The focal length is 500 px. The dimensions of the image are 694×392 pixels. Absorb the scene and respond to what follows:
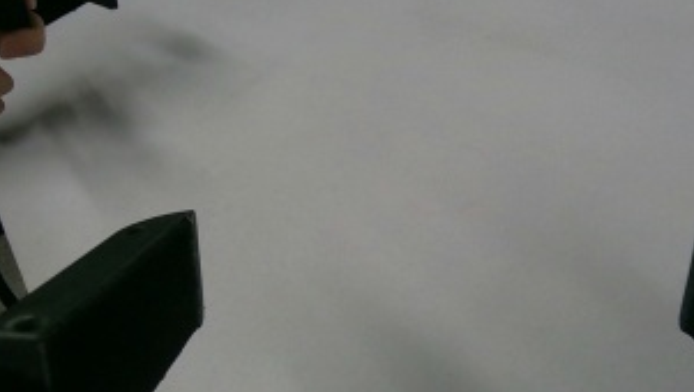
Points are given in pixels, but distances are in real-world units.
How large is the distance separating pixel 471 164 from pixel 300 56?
6.12 inches

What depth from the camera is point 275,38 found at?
13.70 inches

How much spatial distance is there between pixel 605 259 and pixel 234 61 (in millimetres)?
270

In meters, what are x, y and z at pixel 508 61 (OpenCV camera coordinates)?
(0.083, -0.069, 0.249)

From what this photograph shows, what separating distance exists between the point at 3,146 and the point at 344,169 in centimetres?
28.5

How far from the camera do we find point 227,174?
0.271 metres

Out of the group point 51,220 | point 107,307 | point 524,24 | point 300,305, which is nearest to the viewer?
point 107,307

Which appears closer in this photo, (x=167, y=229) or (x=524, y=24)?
(x=167, y=229)

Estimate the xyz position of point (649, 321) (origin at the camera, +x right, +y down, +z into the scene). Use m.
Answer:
(0.094, 0.039, 0.149)

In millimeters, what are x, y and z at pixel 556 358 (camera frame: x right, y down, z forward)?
(66, 51, 152)

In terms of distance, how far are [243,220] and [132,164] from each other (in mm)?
105

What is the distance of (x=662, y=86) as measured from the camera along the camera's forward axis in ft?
0.669

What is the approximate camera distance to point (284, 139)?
272mm

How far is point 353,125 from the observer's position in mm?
259

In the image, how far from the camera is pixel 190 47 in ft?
1.259

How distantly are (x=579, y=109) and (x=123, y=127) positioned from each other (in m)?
0.279

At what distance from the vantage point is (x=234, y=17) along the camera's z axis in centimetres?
39.2

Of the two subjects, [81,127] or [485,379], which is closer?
[485,379]

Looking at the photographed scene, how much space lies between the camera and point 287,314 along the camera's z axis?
200mm

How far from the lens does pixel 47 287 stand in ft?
0.233

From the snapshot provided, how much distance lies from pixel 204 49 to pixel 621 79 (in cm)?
28.3

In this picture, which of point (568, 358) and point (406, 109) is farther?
point (406, 109)

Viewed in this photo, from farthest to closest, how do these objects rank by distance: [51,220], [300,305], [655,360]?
[51,220] → [300,305] → [655,360]
